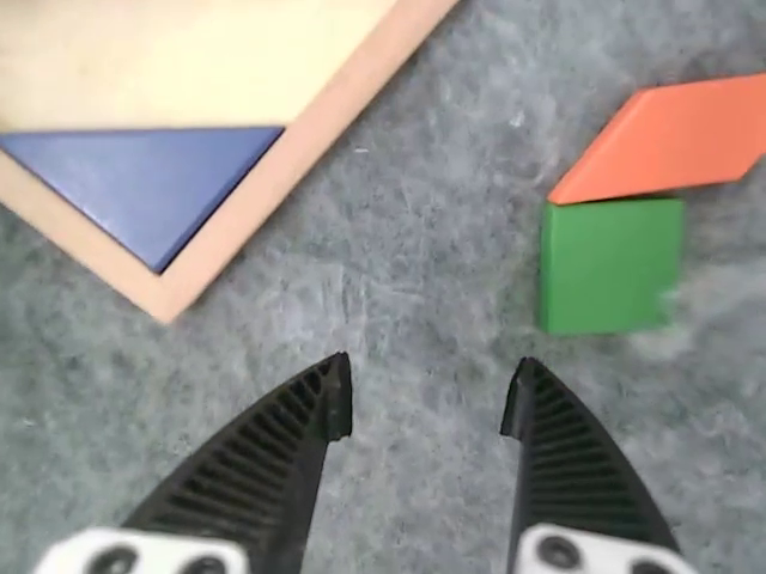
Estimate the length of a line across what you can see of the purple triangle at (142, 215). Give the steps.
Real size ≈ 3.2 cm
Opposite edges: (141, 130), (144, 263)
Size in pixels = √((144 − 141)² + (263 − 130)²) = 133 px
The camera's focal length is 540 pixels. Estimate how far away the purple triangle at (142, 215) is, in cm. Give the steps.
Depth = focal length × real size ÷ size in pixels = 540 × 3.2 ÷ 133 = 13.0 cm
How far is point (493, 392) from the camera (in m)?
0.159
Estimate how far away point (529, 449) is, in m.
0.099
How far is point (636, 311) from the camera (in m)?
0.144
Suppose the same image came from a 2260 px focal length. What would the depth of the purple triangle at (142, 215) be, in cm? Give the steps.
Depth = focal length × real size ÷ size in pixels = 2260 × 3.2 ÷ 133 = 54.4 cm
